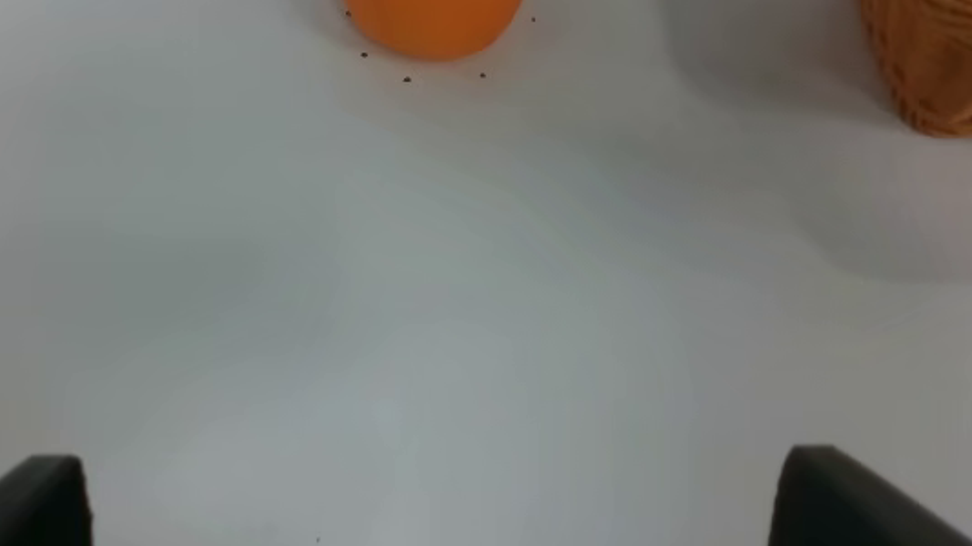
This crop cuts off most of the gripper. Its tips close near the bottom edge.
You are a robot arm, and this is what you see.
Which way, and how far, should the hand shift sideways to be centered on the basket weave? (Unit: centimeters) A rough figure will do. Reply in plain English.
20 centimeters to the right.
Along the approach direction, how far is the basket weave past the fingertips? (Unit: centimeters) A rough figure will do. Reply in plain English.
That'd be 31 centimeters.
